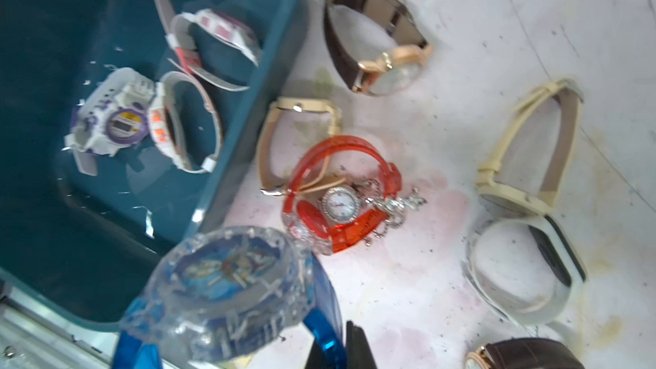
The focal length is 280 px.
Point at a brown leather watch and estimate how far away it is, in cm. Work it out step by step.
Position in the image: (379, 77)
Edge pixels: (331, 57), (406, 8)
Apparent size = √((406 − 331)² + (57 − 8)²) = 90 px
Actual size ≈ 5.4 cm
Distance from the camera = focal length × actual size ÷ apparent size = 280 × 5.4 ÷ 90 = 16.8 cm
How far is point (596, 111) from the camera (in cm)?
17.6
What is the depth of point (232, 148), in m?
0.14
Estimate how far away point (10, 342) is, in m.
0.24
